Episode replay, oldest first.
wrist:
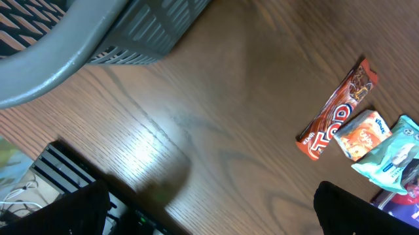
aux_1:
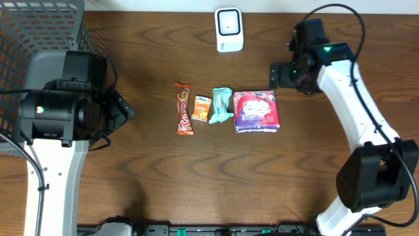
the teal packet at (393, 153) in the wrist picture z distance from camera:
33.4 cm.
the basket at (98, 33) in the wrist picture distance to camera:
11.4 cm.
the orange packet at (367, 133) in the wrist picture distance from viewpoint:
33.4 cm.
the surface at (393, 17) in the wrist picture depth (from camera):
34.5 cm.
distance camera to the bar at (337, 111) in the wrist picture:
34.2 cm.
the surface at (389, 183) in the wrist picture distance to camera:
33.4 cm.
